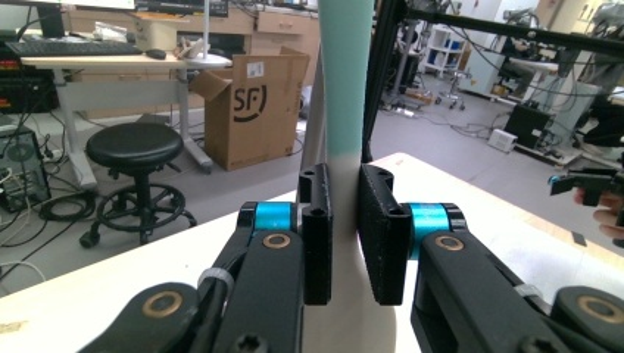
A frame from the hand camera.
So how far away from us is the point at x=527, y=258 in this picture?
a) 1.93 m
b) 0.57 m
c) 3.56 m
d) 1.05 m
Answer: b
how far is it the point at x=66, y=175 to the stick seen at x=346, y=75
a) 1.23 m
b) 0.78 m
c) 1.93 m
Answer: c
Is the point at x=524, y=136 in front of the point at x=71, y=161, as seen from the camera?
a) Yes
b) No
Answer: b
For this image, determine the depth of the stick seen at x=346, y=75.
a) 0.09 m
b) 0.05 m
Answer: a
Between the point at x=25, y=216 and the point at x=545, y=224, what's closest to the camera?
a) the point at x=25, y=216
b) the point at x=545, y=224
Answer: b
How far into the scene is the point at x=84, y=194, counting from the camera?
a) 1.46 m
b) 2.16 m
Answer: a
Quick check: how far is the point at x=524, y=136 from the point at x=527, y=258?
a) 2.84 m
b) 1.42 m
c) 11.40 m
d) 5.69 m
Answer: a
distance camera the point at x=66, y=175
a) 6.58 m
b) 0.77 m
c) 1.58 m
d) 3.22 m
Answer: c
